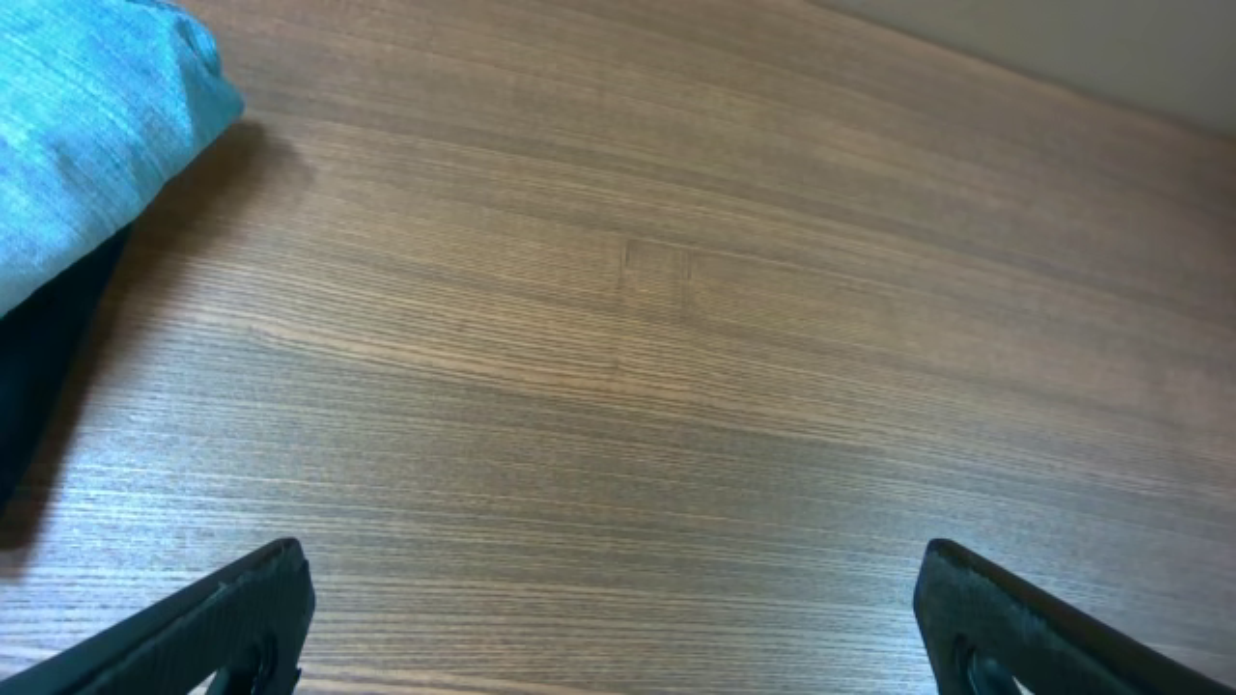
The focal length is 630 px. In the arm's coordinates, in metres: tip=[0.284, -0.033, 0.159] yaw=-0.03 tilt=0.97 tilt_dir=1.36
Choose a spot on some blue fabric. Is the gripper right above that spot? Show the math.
Blue fabric: pixel (118, 95)
Where the gripper would land: (498, 637)
Offset right in the picture ≈ -0.165 m
Offset up in the picture ≈ 0.176 m
Picture right, in the arm's axes = (cos(yaw), sin(yaw)) = (cos(-0.03), sin(-0.03)) = (1.000, -0.030)
Picture up, in the arm's axes = (-sin(yaw), cos(yaw)) = (0.030, 1.000)
Move = offset right × picture right + offset up × picture up = -0.165 × (1.000, -0.030) + 0.176 × (0.030, 1.000) = (-0.160, 0.181) m
Target = tip + move = (0.284, -0.033) + (-0.160, 0.181) = (0.124, 0.148) m
Length of the move = √((-0.160)² + 0.181²) = 0.242 m
Lined up (within 0.02 m)? 0.242 ≥ 0.02, so no
